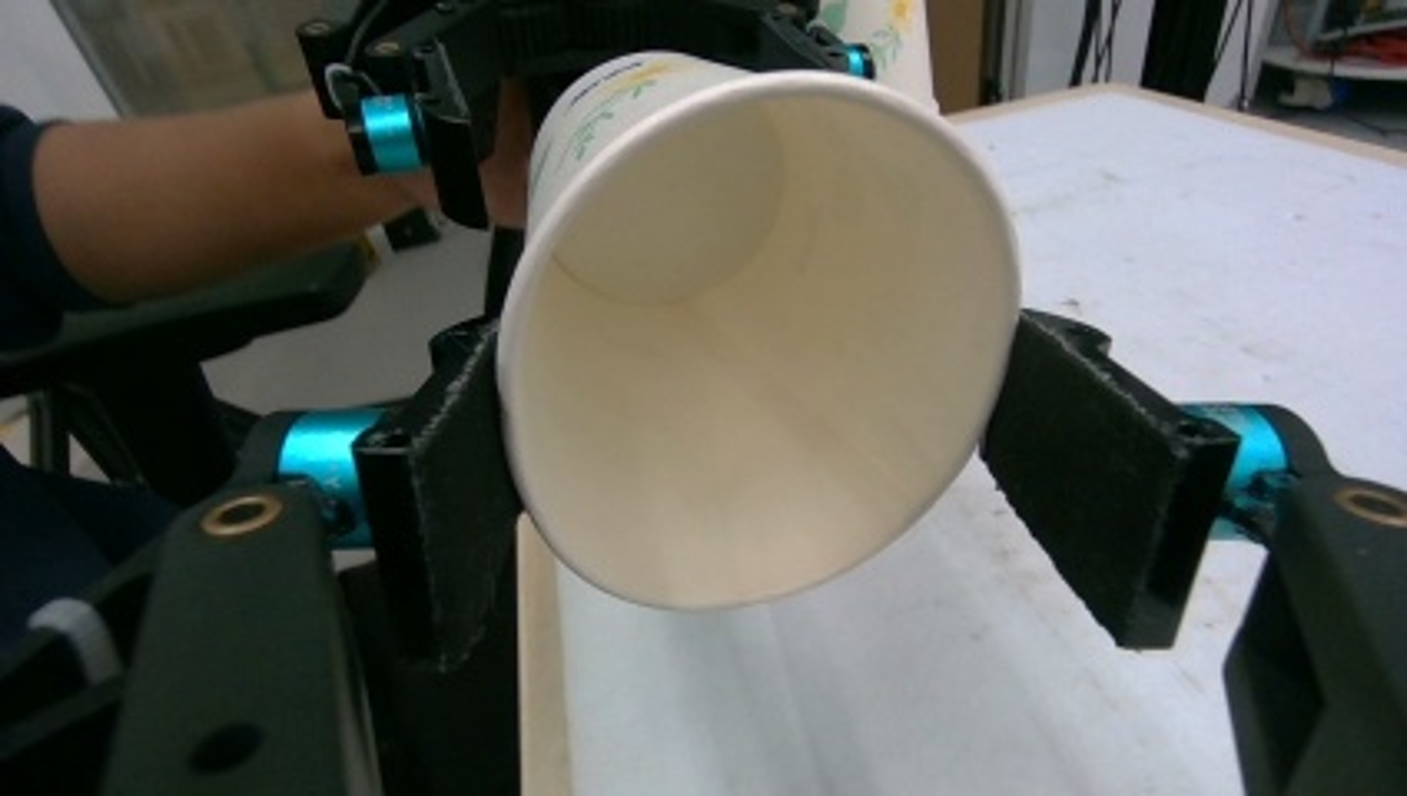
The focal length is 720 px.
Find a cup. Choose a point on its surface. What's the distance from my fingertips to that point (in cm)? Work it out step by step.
Where the fingertips would meet: at (759, 452), depth ≈ 11.2 cm
Cup: at (744, 333), depth ≈ 14.8 cm
Ahead = object depth - fingertip depth = 14.8 - 11.2 = 3.6 cm
Right of the fingertips ≈ 0.0 cm
Down from the fingertips ≈ -2.2 cm
Straight-line distance = √(ahead² + right² + down²) = √(3.6² + 0.0² + (-2.2)²) = 4.2 cm
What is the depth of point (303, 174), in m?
0.316
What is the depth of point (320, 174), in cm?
31.5
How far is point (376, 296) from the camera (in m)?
2.065
